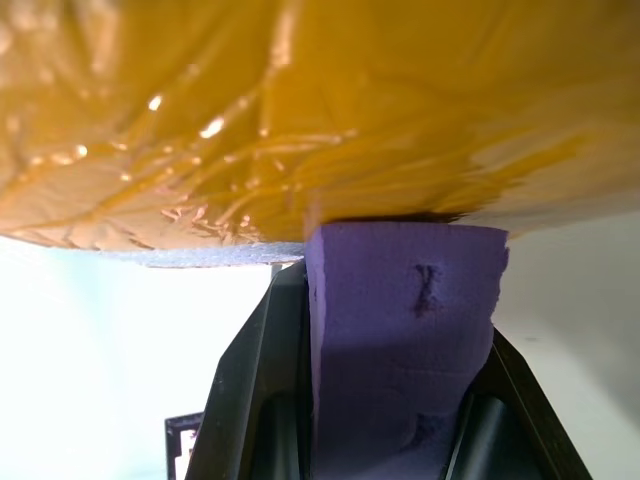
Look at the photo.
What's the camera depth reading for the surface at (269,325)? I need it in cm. Around 6.9 cm
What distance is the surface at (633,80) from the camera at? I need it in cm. Around 3.7 cm
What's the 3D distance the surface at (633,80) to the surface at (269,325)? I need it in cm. Around 5.9 cm
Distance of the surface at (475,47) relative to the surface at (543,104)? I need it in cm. Around 1.3 cm
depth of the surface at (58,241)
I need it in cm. Around 7.9 cm
